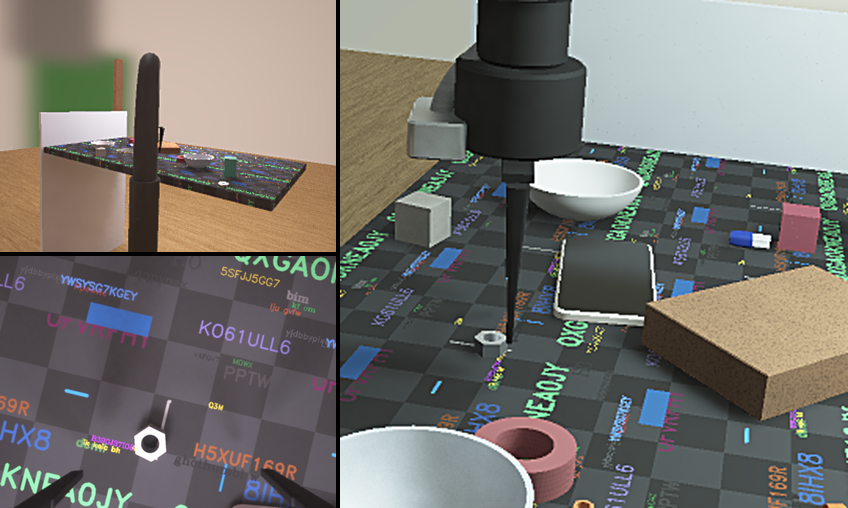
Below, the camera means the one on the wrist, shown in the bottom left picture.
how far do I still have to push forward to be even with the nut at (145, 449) Roughly 2 cm.
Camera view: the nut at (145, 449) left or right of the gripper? I'm going with left.
